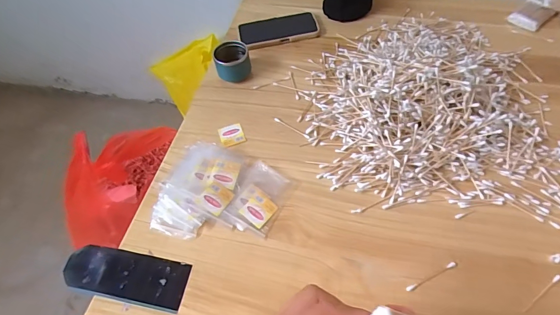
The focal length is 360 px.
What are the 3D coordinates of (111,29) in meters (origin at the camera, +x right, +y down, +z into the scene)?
(-0.692, -0.528, 1.448)

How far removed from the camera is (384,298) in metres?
0.431

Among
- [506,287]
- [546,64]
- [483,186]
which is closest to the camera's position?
[506,287]

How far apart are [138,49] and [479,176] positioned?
142.6cm

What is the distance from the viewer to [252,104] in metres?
0.631

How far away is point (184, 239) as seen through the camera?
1.608ft

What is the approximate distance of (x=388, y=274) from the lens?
447mm

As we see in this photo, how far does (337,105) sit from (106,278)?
1.358ft

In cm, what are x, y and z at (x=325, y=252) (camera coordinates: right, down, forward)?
(5.9, 12.3, 46.8)

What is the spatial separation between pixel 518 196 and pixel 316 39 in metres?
0.449

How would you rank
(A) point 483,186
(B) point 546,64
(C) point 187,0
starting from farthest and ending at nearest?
(C) point 187,0 > (B) point 546,64 > (A) point 483,186

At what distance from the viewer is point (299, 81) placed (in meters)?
0.653

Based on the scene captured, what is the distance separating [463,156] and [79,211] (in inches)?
33.09

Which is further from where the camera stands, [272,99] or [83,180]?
[83,180]

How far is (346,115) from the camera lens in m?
0.565

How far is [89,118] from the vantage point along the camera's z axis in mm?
1422

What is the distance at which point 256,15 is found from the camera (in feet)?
2.536

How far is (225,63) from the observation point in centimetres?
63.1

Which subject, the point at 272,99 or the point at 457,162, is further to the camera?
the point at 272,99

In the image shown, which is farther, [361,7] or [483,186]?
[361,7]

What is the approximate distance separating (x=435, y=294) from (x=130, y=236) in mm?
407

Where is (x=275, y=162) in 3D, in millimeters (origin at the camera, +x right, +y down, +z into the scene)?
(-7, 8, 552)

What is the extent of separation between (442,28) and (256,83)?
384 millimetres
